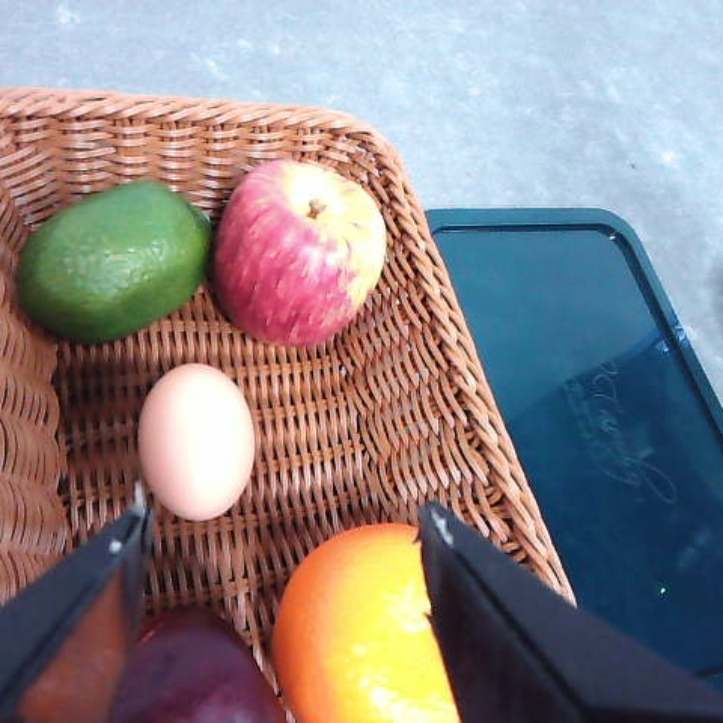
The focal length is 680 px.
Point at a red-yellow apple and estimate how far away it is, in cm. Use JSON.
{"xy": [298, 250], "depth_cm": 25.9}
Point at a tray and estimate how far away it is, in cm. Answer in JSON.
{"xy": [574, 392], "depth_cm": 36.8}
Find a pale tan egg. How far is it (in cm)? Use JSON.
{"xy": [195, 440], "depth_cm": 24.3}
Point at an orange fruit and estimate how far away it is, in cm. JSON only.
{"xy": [363, 634], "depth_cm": 21.2}
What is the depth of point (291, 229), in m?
0.260
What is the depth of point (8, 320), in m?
0.250
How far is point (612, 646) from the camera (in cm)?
8.0
